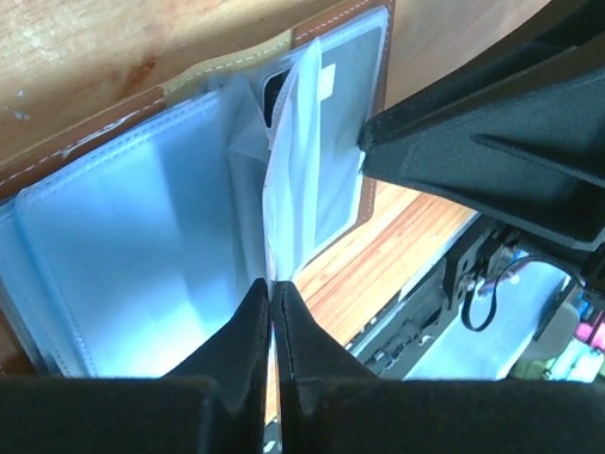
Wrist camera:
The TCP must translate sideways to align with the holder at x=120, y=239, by 37 millimeters to the left.
